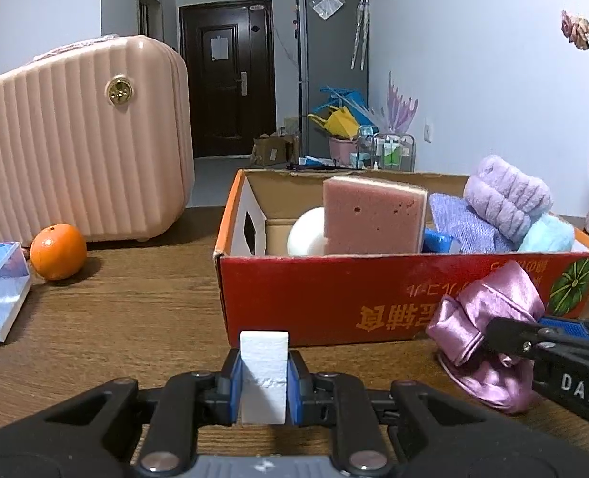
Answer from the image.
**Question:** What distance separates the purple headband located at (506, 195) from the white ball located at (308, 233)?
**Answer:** Looks like 6.8 inches.

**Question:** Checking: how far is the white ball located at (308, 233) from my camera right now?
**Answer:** Around 11.5 inches.

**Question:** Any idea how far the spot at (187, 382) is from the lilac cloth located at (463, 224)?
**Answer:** Close to 10.5 inches.

